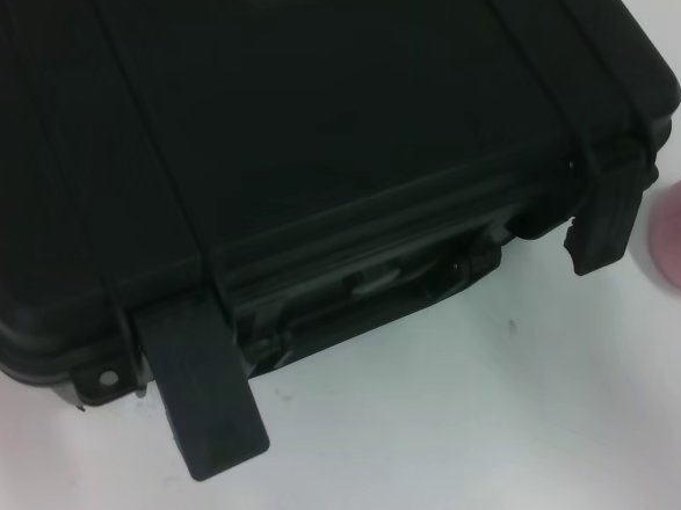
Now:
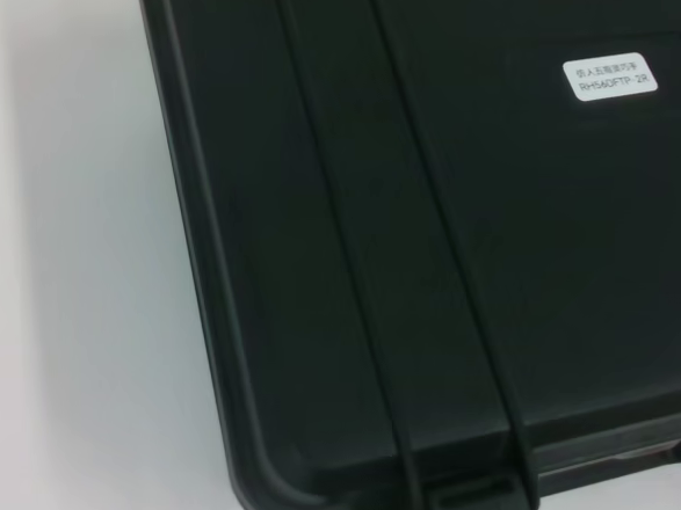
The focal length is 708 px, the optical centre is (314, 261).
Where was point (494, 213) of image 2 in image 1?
[184, 93]
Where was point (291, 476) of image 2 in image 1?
[20, 327]
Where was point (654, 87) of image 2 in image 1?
out of view
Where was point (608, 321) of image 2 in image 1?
[284, 163]
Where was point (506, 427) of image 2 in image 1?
[198, 256]
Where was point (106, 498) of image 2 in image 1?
out of view
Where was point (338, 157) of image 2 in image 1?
[42, 66]
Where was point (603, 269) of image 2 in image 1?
[279, 124]
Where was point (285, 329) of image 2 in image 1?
[2, 211]
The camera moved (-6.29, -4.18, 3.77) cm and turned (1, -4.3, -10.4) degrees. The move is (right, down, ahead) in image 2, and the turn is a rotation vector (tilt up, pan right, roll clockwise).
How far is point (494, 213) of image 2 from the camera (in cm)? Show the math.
Same point in image 1: (184, 93)
Lens distortion: small
With the camera's turn undone = (184, 93) rotated by (-1, 4.3, 10.4) degrees = (269, 92)
Parallax in x = 269 - 494 = -225 px
Pixels from centre = 269 - 314 = -45 px
Depth = (focal length * move right - pixels from centre * move ahead) / parallax = (708 * (-6.29) - (-45) * 3.77) / (-225) = (-4453.32 - (-169.65)) / (-225) = -4283.67 / (-225) = 19.0 cm
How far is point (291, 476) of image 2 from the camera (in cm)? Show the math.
Same point in image 1: (20, 327)
Lens distortion: small
With the camera's turn undone = (20, 327) rotated by (-1, 4.3, 10.4) degrees = (72, 289)
Parallax in x = 72 - 291 = -219 px
Pixels from centre = 72 - 314 = -242 px
Depth = (focal length * move right - pixels from centre * move ahead) / parallax = (708 * (-6.29) - (-242) * 3.77) / (-219) = (-4453.32 - (-912.34)) / (-219) = -3540.98 / (-219) = 16.2 cm
